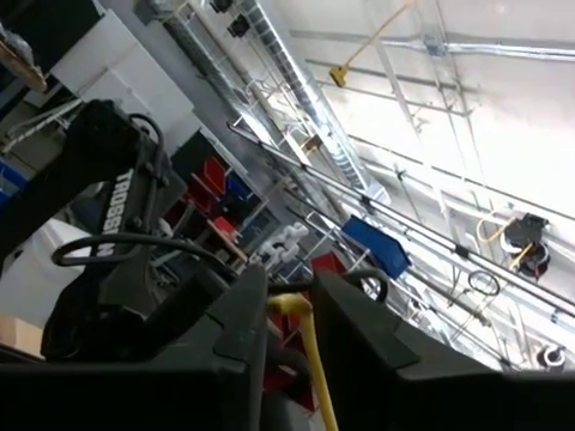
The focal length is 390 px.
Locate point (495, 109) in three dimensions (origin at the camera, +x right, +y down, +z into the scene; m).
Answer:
(1.662, -0.852, 3.261)

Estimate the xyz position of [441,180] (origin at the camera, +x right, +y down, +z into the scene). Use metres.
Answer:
(1.686, -0.388, 4.437)

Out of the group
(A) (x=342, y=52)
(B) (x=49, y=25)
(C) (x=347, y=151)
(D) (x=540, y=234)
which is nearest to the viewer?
(B) (x=49, y=25)

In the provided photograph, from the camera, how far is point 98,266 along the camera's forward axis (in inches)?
11.69

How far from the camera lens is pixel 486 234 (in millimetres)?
4290

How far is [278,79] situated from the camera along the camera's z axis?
4985mm

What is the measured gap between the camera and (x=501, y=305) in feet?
15.140

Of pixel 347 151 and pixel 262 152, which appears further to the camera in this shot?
pixel 262 152

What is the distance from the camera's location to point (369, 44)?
3.719 metres

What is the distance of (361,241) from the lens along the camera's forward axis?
10.561 feet

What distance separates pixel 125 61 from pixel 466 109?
3.509 m

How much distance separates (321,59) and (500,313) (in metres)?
3.607

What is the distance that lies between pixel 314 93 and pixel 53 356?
462.6 cm

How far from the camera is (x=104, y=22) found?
12.972 ft

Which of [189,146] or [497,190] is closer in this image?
[497,190]

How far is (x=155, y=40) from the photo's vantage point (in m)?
4.731

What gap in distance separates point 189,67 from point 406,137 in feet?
9.470
